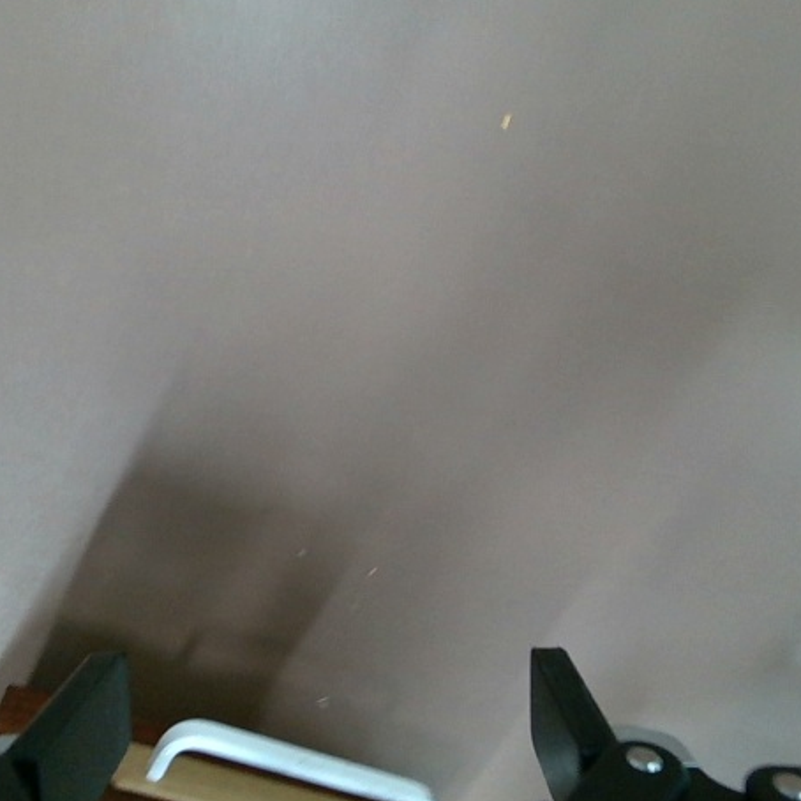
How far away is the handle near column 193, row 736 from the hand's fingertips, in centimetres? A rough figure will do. 22 centimetres.
